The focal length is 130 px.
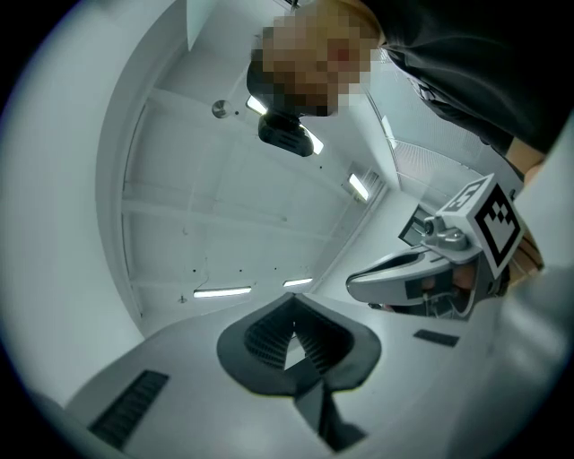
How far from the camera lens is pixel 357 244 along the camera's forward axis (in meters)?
4.021

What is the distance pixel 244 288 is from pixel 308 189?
2582 millimetres

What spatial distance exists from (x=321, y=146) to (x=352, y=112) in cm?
80.0

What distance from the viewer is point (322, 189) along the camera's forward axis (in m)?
3.260

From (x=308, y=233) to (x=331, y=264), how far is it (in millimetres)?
1504

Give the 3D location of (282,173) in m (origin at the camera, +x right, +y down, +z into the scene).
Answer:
(-0.131, -1.079, 2.493)

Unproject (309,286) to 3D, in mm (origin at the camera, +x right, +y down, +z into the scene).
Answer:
(849, 2315, 5213)

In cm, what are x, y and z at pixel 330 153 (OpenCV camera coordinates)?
(96.7, -176.5, 284.4)

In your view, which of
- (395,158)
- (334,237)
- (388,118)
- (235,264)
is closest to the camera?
(388,118)

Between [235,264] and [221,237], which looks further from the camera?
[235,264]

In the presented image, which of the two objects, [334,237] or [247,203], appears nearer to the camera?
[247,203]

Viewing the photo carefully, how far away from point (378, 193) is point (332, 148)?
1959mm

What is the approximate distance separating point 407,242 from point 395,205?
1.095 metres

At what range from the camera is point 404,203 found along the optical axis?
10.262ft

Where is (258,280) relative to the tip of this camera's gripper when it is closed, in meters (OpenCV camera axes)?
(-0.857, 1.382, 3.532)

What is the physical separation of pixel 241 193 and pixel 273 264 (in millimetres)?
2197

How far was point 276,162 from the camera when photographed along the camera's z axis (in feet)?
7.616

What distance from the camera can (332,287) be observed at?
4356mm

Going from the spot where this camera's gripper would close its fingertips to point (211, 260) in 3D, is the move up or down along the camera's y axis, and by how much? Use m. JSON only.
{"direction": "down", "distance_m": 0.590}

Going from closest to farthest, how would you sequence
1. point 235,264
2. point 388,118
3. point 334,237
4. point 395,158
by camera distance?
point 388,118 → point 395,158 → point 235,264 → point 334,237

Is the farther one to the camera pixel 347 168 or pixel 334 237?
pixel 334 237

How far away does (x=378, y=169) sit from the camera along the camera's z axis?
2.867 meters

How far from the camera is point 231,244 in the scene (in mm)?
2653

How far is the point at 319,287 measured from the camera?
4727 millimetres

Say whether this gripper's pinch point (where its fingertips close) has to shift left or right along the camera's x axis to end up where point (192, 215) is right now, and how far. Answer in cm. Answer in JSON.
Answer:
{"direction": "left", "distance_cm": 152.5}

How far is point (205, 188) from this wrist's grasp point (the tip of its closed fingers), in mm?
2321

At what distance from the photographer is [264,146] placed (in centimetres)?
204.9
